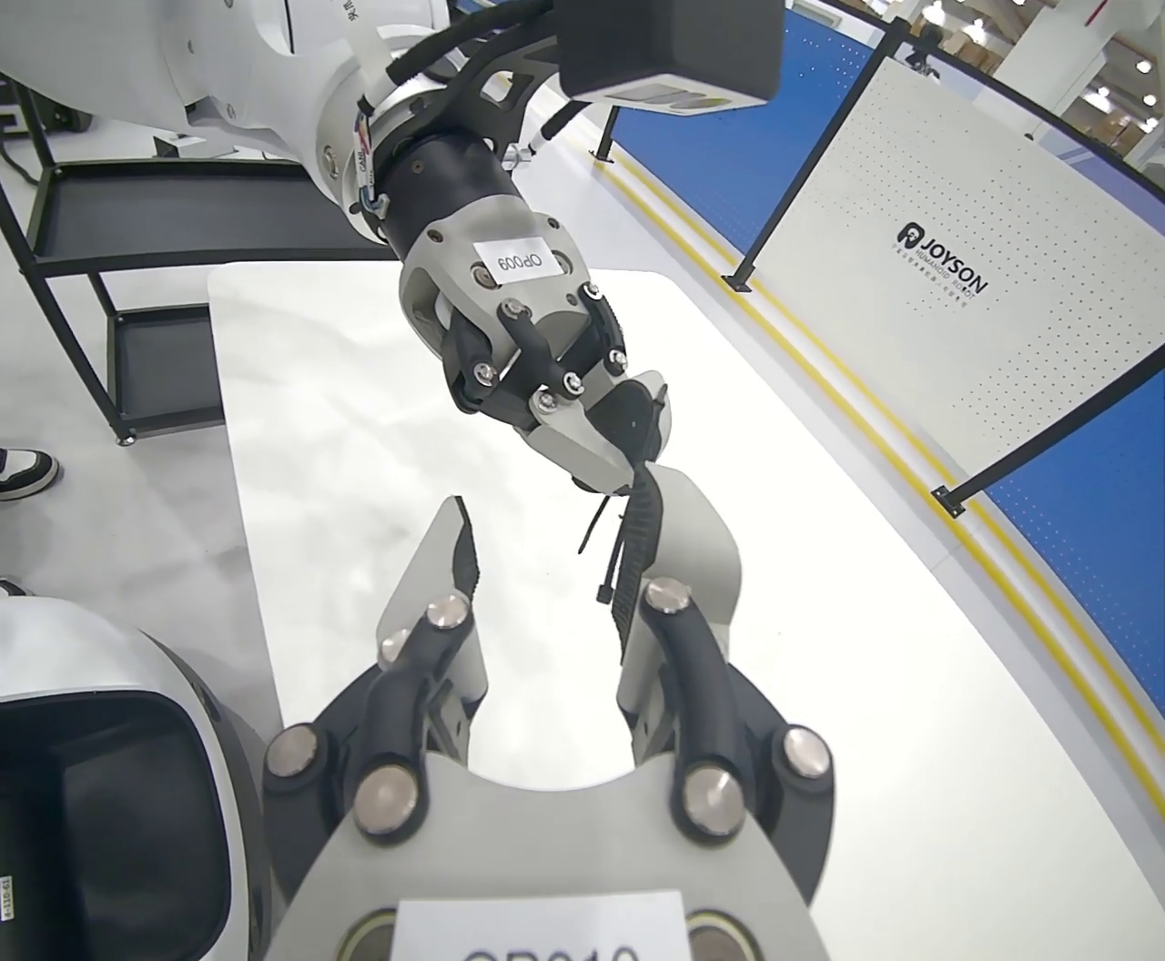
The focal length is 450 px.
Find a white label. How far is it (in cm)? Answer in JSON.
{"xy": [608, 925], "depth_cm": 4.7}
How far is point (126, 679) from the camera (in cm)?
40.4
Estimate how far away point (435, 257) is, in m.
0.15
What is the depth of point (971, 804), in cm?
32.2
